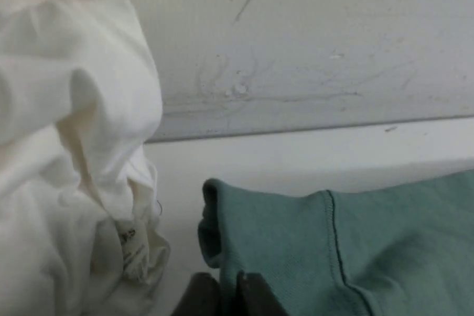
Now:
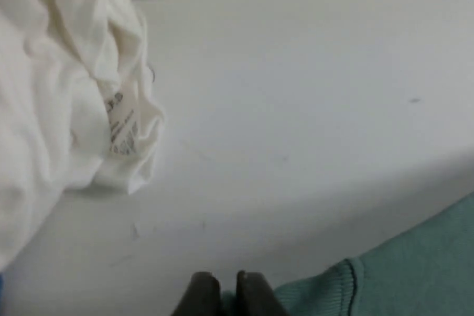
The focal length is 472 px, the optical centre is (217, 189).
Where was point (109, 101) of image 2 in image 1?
[123, 235]
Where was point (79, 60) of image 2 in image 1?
[102, 206]
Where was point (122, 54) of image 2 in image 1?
[136, 200]
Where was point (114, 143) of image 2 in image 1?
[125, 271]
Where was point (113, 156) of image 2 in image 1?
[124, 283]
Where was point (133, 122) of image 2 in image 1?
[144, 255]
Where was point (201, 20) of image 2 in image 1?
[204, 160]
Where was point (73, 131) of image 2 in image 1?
[92, 262]
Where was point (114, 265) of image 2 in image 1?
out of view
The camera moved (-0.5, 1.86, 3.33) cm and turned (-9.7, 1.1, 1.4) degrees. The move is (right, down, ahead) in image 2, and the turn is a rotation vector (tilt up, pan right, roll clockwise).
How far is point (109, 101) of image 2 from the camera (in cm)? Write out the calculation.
Match in image 1: (123, 235)
Lens distortion: small
Corrected for the turn = (123, 235) rotated by (9.7, -1.1, -1.4) degrees = (114, 157)
Shift in y = 157 − 101 = 56 px
Pixels from centre = 157 − 189 = -32 px
Depth = (focal length × move down − pixels from centre × move ahead) / shift = (472 × 1.86 − (-32) × 3.33) / 56 = (877.92 − (-106.56)) / 56 = 984.48 / 56 = 17.6 cm
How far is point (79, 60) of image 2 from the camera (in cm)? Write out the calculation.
Match in image 1: (102, 206)
Lens distortion: small
Corrected for the turn = (102, 206) rotated by (9.7, -1.1, -1.4) degrees = (91, 129)
Shift in y = 129 − 60 = 69 px
Pixels from centre = 129 − 189 = -60 px
Depth = (focal length × move down − pixels from centre × move ahead) / shift = (472 × 1.86 − (-60) × 3.33) / 69 = (877.92 − (-199.8)) / 69 = 1077.72 / 69 = 15.6 cm
